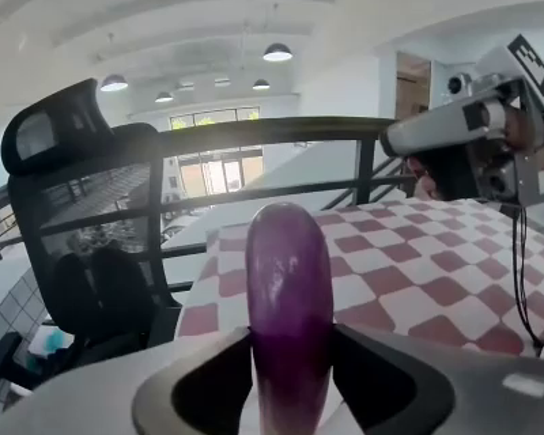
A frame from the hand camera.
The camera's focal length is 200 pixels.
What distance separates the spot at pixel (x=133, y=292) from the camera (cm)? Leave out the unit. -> 45.8
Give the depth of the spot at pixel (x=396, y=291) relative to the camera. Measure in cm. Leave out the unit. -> 31.1
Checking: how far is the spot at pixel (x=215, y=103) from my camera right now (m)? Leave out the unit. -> 5.222
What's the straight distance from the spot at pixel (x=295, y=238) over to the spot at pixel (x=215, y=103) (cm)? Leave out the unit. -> 621.1
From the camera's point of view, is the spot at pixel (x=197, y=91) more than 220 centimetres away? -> Yes
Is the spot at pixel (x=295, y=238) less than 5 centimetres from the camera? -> No
